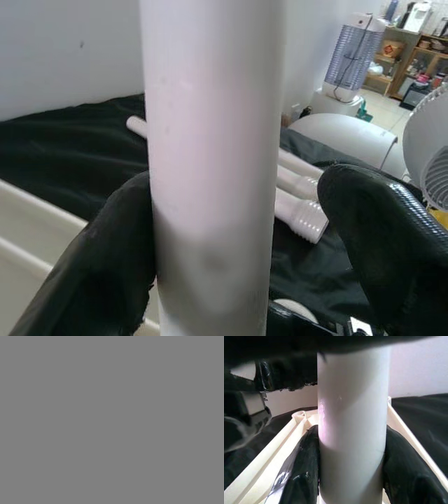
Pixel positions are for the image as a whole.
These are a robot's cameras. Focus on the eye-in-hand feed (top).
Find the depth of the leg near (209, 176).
~2.5 in
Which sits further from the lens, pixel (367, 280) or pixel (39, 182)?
pixel (39, 182)
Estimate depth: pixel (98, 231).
~2.5 in
